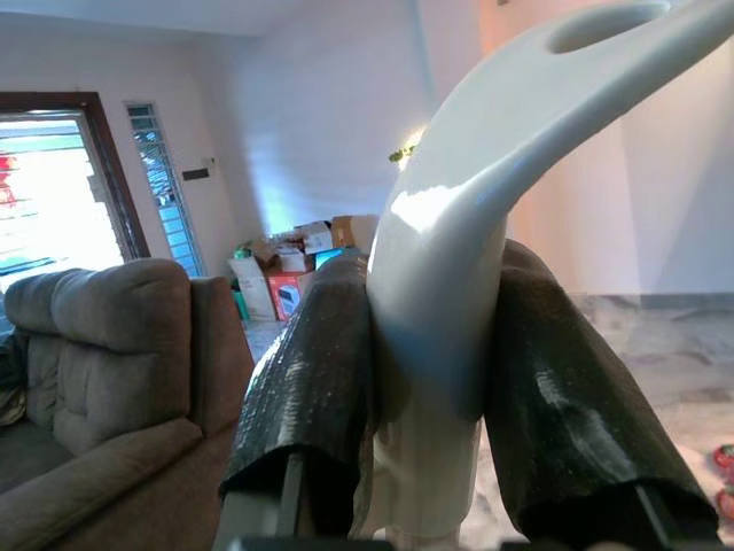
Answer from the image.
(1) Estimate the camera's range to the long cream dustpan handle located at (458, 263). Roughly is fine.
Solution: approx. 6cm
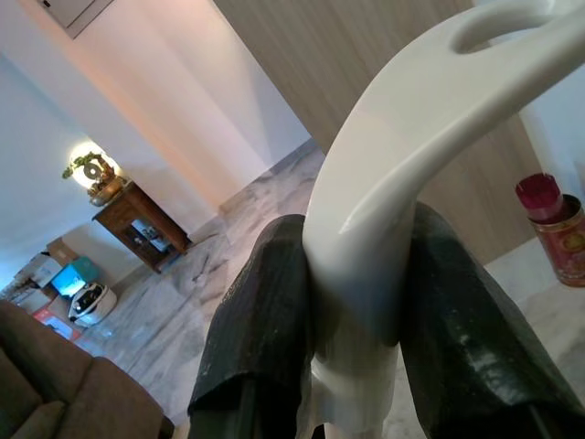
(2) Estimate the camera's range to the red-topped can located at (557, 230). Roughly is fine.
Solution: approx. 82cm
